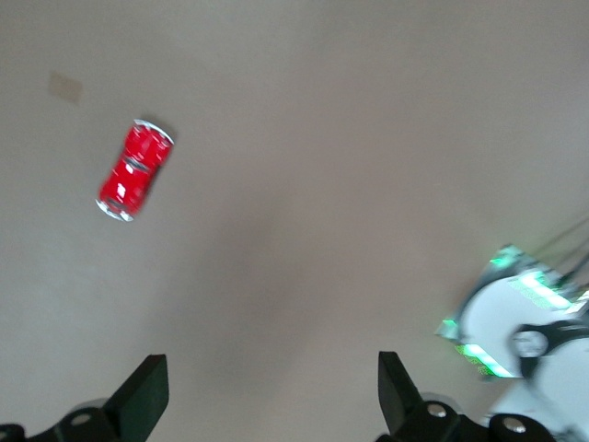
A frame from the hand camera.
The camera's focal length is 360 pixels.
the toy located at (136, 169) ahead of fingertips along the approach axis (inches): 9.3
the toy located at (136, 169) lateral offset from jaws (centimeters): left 16.7
